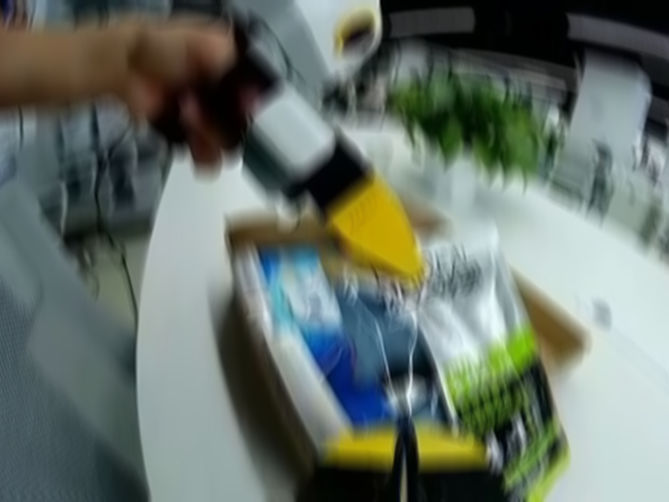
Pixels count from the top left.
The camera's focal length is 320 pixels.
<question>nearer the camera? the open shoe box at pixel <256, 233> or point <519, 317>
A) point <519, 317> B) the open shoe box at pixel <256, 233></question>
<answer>A)</answer>
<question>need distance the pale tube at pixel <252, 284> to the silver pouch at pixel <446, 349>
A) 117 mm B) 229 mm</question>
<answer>B)</answer>
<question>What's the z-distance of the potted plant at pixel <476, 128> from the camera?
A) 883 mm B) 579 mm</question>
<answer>B)</answer>
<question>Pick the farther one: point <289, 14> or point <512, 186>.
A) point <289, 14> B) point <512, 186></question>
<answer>B)</answer>
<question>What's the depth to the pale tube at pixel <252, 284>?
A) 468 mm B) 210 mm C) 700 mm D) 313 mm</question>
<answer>D)</answer>
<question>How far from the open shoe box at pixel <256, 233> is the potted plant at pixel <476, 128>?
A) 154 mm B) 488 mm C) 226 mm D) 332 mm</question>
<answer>B)</answer>
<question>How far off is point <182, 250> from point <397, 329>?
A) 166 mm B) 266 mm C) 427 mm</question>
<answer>C)</answer>
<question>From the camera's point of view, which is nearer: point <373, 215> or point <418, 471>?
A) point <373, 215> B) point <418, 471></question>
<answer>B)</answer>
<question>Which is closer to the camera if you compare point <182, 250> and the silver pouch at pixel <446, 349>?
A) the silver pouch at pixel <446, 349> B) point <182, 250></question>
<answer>A)</answer>
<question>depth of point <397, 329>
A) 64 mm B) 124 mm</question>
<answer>B)</answer>
